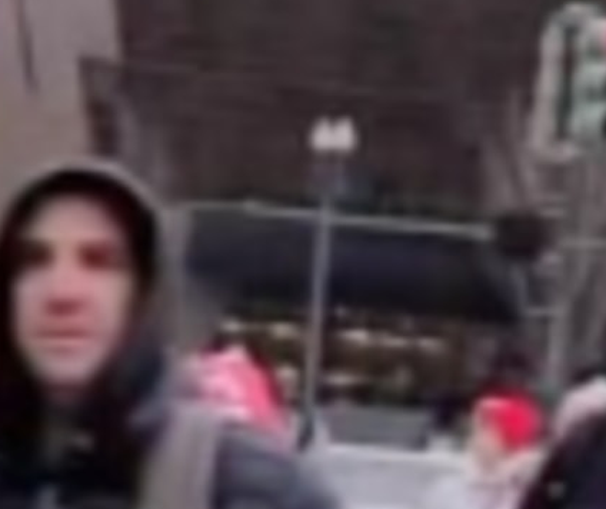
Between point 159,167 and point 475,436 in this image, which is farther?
point 159,167

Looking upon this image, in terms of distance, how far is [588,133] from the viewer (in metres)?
21.0

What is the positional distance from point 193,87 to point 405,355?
7.03 meters

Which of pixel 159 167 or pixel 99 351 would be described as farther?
pixel 159 167

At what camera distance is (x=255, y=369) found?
45.4 feet

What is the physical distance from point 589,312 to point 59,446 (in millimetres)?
49760

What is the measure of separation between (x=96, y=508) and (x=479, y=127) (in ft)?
169

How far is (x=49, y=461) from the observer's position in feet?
13.6

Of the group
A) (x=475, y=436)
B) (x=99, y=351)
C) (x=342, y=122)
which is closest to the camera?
(x=99, y=351)

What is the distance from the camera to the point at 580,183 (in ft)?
122

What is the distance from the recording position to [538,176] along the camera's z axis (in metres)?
50.3

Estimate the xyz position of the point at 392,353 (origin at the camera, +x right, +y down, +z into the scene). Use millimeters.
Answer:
(1306, 1452, 60859)

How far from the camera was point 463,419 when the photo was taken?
2097 inches

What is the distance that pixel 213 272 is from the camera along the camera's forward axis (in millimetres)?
56787

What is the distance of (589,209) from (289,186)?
6.53 metres

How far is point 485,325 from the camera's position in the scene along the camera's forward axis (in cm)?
6014

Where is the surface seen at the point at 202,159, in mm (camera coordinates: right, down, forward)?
(-1364, -1287, 56398)

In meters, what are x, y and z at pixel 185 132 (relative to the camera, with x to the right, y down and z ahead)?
(-1.59, -1.64, 56.00)

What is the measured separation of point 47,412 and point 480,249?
53.7 metres

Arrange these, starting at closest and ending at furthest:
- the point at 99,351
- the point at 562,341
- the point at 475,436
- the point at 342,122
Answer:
the point at 99,351 → the point at 475,436 → the point at 562,341 → the point at 342,122

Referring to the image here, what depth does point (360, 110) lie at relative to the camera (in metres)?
55.5

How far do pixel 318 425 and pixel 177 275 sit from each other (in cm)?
3165

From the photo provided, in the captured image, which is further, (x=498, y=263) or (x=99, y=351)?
(x=498, y=263)
